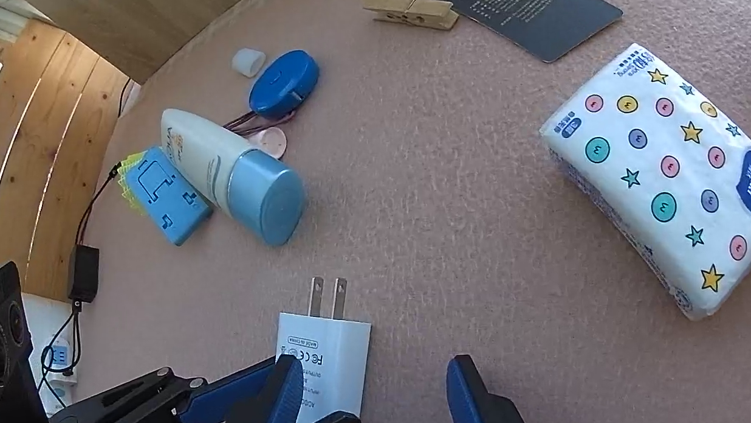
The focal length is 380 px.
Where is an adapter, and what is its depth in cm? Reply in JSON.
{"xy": [329, 346], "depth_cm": 13.7}
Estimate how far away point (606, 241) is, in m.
0.109
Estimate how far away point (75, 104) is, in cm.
44.3
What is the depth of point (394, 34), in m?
0.180
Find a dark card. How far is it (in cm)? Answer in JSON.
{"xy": [548, 16], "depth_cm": 13.0}
